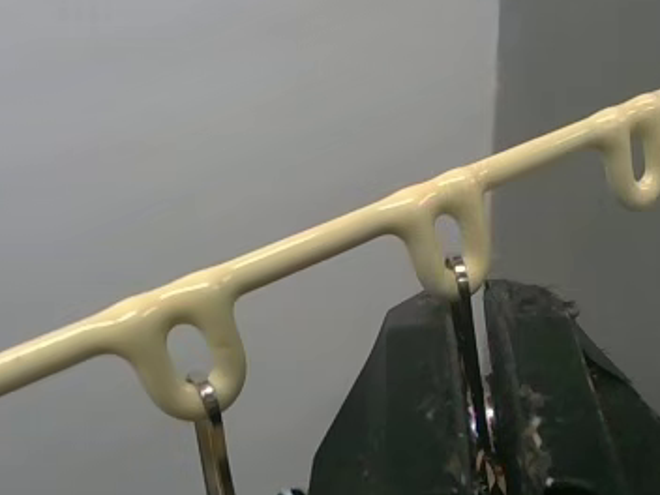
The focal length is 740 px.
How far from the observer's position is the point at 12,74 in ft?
2.222

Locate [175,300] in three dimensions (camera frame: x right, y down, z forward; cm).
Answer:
(-1.8, 0.7, 9.1)

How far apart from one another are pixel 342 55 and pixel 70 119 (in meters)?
0.273

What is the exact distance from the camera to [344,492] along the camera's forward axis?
67 mm

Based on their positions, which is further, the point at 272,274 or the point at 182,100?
the point at 182,100

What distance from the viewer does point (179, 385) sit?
0.302 feet

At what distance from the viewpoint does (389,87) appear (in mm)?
818

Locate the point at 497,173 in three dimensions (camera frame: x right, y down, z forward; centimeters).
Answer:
(2.4, -1.1, 10.4)

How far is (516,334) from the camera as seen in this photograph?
79mm

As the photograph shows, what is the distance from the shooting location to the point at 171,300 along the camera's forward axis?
0.299ft

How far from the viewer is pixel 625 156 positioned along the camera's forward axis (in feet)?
0.369

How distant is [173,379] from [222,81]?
683 mm

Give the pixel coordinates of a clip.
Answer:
(471, 366)

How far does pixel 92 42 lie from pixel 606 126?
0.652m

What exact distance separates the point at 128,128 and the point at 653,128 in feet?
2.208

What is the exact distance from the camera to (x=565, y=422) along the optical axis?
66 mm

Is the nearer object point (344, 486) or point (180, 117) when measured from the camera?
point (344, 486)

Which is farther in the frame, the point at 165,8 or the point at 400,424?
the point at 165,8
